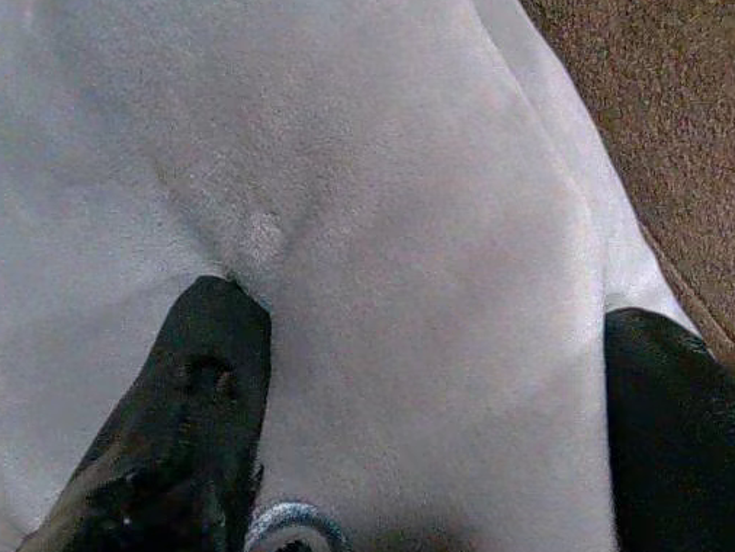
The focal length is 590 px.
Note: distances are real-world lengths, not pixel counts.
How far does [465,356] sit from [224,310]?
36 mm

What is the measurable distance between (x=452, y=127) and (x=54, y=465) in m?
0.090

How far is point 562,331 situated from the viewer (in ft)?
0.249

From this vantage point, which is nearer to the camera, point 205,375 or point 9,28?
point 205,375

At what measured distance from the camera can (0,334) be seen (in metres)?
0.110

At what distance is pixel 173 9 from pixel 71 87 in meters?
0.023

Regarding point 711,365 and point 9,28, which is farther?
point 9,28

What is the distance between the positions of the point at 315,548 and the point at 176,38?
0.074 m

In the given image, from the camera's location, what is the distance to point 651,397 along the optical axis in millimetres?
74

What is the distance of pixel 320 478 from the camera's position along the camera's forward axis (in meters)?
0.083

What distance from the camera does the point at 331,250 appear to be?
0.287 feet

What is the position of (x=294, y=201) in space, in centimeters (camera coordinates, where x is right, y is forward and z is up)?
(-1.1, 8.9, 1.1)

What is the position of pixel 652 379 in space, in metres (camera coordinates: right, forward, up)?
(0.037, 0.075, -0.013)

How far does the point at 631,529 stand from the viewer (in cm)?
7.3

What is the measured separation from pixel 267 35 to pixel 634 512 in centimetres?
8.0

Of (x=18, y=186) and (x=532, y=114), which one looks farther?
(x=18, y=186)

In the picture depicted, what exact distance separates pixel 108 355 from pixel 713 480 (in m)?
0.093

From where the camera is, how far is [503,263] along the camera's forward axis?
0.078m

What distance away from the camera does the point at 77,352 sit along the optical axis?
0.106 meters

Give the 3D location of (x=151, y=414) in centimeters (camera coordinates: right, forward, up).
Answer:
(-2.4, 6.6, -1.6)

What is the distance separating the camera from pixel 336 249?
87 mm
